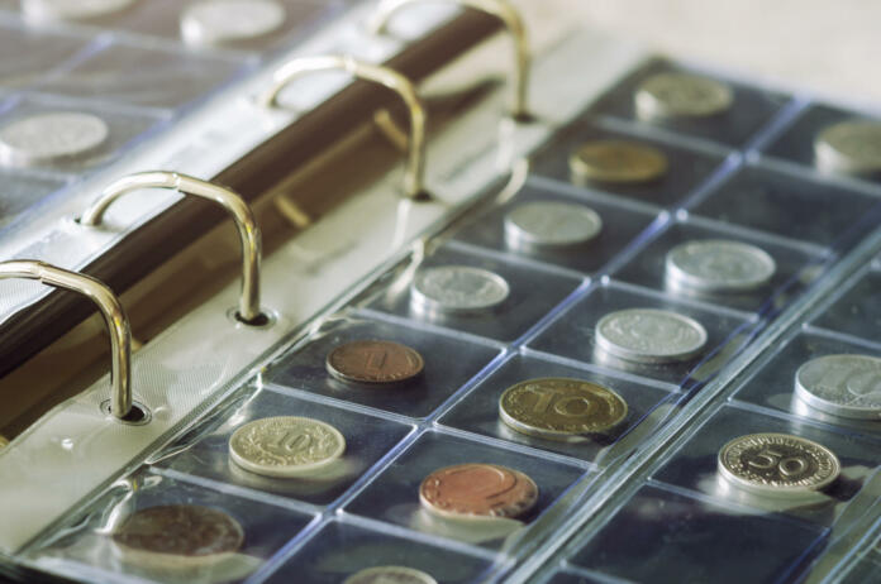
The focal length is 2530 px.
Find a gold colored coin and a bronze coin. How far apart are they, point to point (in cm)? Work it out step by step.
Gold colored coin: pixel (561, 408), depth ≈ 42.7 cm
Bronze coin: pixel (181, 531), depth ≈ 39.2 cm
Offset in the image plane ≈ 6.3 cm
Depth offset = 42.7 - 39.2 = 3.5 cm
Distance = sqrt(offset in the image plane^2 + depth offset^2) = sqrt(6.3^2 + 3.5^2) = 7.2 cm
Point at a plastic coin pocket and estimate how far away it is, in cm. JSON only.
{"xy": [284, 445], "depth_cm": 41.3}
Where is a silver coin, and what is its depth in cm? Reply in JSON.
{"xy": [777, 465], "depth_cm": 41.4}
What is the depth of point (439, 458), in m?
0.41
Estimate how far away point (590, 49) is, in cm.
57.9
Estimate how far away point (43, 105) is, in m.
0.52
